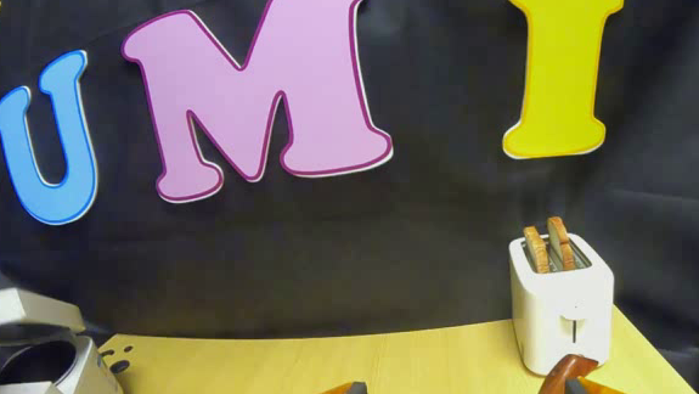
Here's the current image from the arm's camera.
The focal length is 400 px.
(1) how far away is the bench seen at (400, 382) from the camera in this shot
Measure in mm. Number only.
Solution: 508
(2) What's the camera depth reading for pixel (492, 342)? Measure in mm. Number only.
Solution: 554
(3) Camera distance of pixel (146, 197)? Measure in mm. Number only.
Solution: 514
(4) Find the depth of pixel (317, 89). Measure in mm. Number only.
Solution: 465
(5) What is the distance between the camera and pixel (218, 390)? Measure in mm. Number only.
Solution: 553
